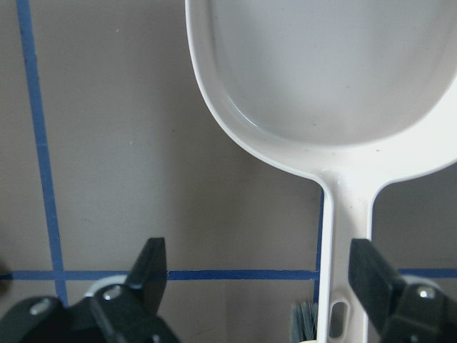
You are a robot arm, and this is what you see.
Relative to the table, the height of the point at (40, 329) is one hundred ninety-three millimetres.
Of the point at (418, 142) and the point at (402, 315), the point at (418, 142) is lower.
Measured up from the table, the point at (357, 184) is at thirty-eight millimetres.
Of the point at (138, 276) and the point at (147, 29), the point at (147, 29) is lower.
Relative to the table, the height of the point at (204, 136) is zero millimetres.
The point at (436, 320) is one hundred ninety millimetres above the table.
